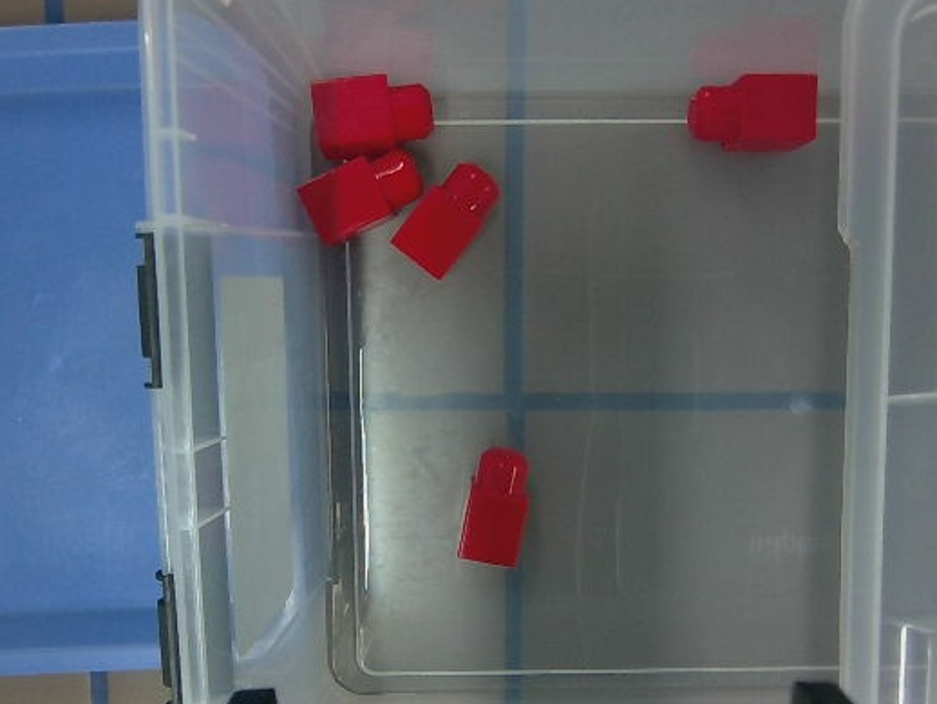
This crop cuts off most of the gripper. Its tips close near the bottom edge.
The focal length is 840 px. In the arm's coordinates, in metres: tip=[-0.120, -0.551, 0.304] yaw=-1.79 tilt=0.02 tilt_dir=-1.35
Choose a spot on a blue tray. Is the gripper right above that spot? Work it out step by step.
Blue tray: pixel (18, 511)
Going straight down, the gripper lands at: (482, 448)
Error right in the image: about -0.257 m
Error up in the image: about -0.031 m
Image right, in the arm's axes = (cos(yaw), sin(yaw)) = (cos(-1.79), sin(-1.79)) = (-0.217, -0.976)
Image up, in the arm's axes = (-sin(yaw), cos(yaw)) = (0.976, -0.217)
Move = error right * image right + error up * image up = -0.257 * (-0.217, -0.976) + (-0.031) * (0.976, -0.217) = (0.026, 0.258) m
Target = tip + move = (-0.120, -0.551) + (0.026, 0.258) = (-0.094, -0.293) m
Distance to move = sqrt(0.026^2 + 0.258^2) = 0.259 m
Lined up (within 0.02 m)? 0.259 >= 0.02, so no
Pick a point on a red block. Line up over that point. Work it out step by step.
Red block: pixel (758, 113)
Going straight down, the gripper lands at: (482, 448)
Error right in the image: about 0.137 m
Error up in the image: about 0.168 m
Image right, in the arm's axes = (cos(yaw), sin(yaw)) = (cos(-1.79), sin(-1.79)) = (-0.217, -0.976)
Image up, in the arm's axes = (-sin(yaw), cos(yaw)) = (0.976, -0.217)
Move = error right * image right + error up * image up = 0.137 * (-0.217, -0.976) + 0.168 * (0.976, -0.217) = (0.134, -0.170) m
Target = tip + move = (-0.120, -0.551) + (0.134, -0.170) = (0.014, -0.721) m
Distance to move = sqrt(0.134^2 + (-0.170)^2) = 0.216 m
Already lined up (within 0.02 m)? 0.216 >= 0.02, so no
